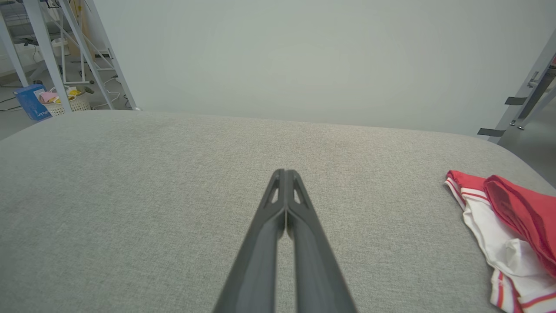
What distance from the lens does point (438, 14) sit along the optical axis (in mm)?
446

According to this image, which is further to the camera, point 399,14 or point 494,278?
point 399,14

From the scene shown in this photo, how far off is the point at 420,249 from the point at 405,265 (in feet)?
0.09

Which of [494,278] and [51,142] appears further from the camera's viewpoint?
[51,142]

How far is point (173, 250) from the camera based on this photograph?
0.22 metres

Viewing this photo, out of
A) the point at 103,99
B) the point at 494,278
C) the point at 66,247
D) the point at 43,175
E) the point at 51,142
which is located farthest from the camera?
the point at 103,99

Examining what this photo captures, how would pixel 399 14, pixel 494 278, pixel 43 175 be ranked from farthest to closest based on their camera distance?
pixel 399 14, pixel 43 175, pixel 494 278

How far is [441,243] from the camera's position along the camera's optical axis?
21.7 centimetres

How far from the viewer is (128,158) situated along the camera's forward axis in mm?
340

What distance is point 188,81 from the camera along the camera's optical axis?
696 mm

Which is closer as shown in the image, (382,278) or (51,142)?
(382,278)

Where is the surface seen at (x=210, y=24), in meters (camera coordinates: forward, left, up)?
(0.573, 0.179, 0.357)

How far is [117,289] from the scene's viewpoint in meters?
0.19

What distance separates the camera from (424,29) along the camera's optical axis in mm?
469

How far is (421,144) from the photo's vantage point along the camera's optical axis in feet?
1.25

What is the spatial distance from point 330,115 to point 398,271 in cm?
50.8

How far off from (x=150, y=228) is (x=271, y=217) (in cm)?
22.2

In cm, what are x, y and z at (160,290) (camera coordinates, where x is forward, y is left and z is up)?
(19.0, 10.5, -12.2)

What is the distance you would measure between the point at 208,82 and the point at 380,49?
0.50m

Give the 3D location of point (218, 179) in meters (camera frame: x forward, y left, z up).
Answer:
(0.295, 0.080, -0.033)

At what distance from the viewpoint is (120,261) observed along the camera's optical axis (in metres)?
0.21

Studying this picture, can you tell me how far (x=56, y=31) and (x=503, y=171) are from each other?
3.25 m

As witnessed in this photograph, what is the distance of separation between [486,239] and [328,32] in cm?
50.4
